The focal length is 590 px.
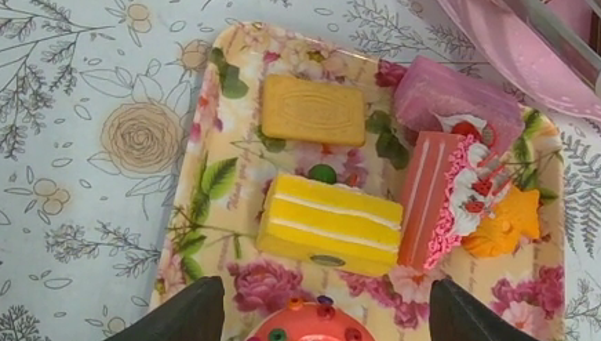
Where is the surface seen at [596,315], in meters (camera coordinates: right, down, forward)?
(0.175, 0.085, 0.334)

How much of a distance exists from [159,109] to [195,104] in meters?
0.018

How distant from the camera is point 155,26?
0.324 m

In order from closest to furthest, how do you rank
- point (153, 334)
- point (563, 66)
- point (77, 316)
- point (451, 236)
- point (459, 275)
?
point (153, 334) < point (77, 316) < point (451, 236) < point (459, 275) < point (563, 66)

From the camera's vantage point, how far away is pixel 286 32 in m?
0.325

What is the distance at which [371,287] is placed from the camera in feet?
0.973

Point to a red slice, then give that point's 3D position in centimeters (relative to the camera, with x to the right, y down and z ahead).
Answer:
(434, 189), at (6.6, 1.0, 28.9)

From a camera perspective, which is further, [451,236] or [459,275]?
[459,275]

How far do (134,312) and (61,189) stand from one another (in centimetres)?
6.7

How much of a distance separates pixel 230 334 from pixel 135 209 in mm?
75

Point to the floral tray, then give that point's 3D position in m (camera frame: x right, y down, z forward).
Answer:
(218, 142), at (-0.041, -0.013, 0.307)

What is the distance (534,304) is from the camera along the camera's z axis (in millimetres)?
321

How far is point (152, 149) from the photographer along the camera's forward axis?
0.299 meters

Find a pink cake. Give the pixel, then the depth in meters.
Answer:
[458, 100], 0.310 meters

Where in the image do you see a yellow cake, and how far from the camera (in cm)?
(330, 224), 27.4 cm

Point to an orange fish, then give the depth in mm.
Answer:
(505, 224), 316 mm

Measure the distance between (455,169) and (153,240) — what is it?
0.486ft

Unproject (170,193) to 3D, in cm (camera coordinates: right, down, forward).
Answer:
(-6.3, 1.2, 29.4)

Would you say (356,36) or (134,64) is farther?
(356,36)

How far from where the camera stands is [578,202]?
35.9cm

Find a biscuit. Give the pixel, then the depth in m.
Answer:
(313,109), 0.318 m

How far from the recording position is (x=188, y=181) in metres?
0.283

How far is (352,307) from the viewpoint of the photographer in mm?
290
